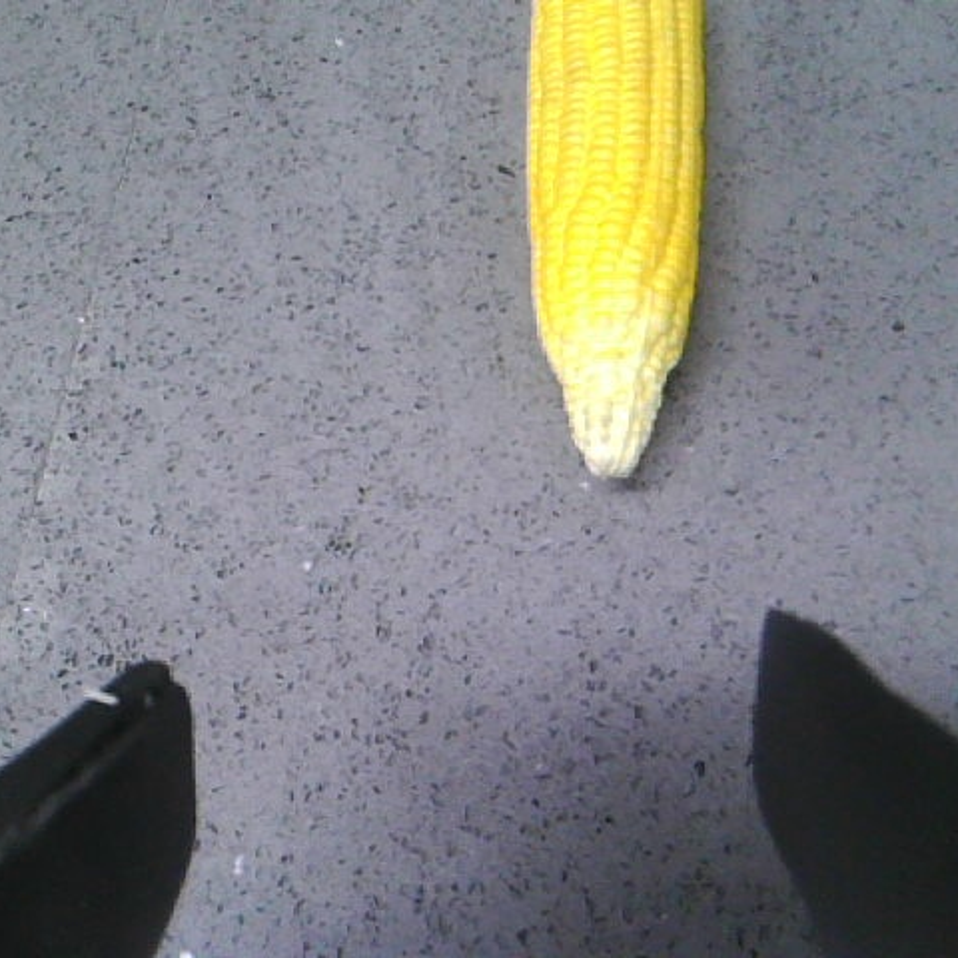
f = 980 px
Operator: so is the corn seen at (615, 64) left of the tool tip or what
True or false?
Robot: False.
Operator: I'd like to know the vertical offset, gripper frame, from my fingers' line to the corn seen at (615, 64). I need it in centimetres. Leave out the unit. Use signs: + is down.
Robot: -8
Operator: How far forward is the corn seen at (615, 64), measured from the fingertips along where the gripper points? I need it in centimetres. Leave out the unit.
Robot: 20
